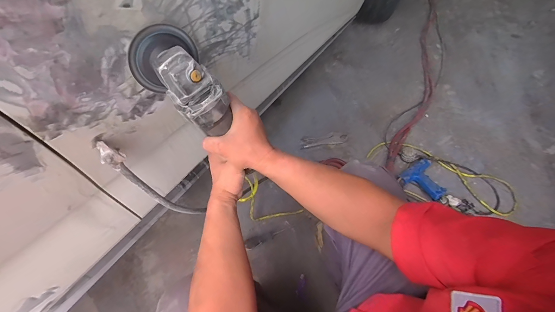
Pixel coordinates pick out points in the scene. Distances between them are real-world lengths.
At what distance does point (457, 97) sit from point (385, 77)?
0.35 m

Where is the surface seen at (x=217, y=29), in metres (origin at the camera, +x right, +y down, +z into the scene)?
(-0.103, -0.218, 0.426)

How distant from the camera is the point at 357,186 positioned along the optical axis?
0.37 m

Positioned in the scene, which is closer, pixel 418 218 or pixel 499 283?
pixel 499 283

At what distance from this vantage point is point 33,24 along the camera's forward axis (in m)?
0.23

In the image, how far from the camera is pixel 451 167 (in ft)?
3.34

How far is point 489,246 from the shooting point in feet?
0.79

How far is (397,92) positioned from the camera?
3.973ft

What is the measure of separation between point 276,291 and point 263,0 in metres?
0.81

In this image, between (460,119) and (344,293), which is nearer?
(344,293)

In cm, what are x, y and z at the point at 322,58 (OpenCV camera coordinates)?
(23.0, -50.2, 127.5)

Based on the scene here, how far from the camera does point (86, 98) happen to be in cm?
30.6

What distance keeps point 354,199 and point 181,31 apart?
13.58 inches

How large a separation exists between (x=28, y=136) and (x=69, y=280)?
33.1cm

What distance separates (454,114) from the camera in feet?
3.88

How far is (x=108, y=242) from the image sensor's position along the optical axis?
0.49 metres

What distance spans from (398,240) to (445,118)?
1.09m

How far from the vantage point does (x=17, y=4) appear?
0.22 m

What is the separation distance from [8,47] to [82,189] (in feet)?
0.76

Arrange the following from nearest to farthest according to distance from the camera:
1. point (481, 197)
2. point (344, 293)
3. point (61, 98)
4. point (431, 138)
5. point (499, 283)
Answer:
point (499, 283) < point (61, 98) < point (344, 293) < point (481, 197) < point (431, 138)

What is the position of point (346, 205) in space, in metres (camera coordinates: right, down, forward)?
(0.104, 0.075, 0.372)

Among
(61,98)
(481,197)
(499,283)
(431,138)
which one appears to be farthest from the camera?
(431,138)

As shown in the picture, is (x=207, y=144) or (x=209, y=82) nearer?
(x=209, y=82)
